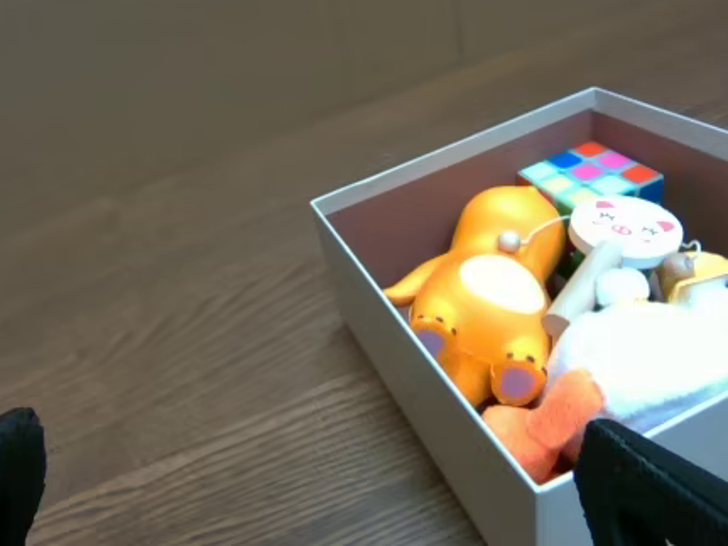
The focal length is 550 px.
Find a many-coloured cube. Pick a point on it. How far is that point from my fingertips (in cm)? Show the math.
Where the fingertips would meet: pixel (308, 437), depth ≈ 9.5 cm
Many-coloured cube: pixel (588, 173), depth ≈ 31.8 cm
Forward = object depth - fingertip depth = 31.8 - 9.5 = 22.3 cm
Right of the fingertips ≈ 16.1 cm
Down from the fingertips ≈ -7.5 cm
Total distance = sqrt(forward^2 + right^2 + down^2) = sqrt(22.3^2 + 16.1^2 + (-7.5)^2) = 28.5 cm
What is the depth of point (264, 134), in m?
0.599
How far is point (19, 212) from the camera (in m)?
0.565
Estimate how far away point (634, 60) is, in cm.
54.4
